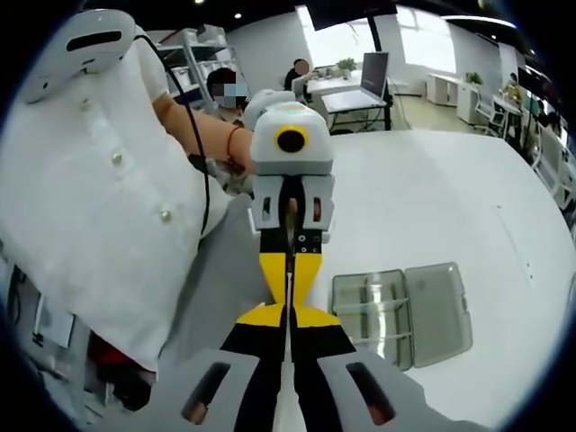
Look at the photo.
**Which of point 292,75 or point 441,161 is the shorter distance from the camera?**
point 441,161

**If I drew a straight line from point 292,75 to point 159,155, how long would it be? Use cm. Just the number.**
323.8

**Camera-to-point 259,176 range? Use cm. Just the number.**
18.7

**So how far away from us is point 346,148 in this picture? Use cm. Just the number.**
63.0

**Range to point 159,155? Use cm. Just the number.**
18.9

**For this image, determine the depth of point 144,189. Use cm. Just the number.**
16.1

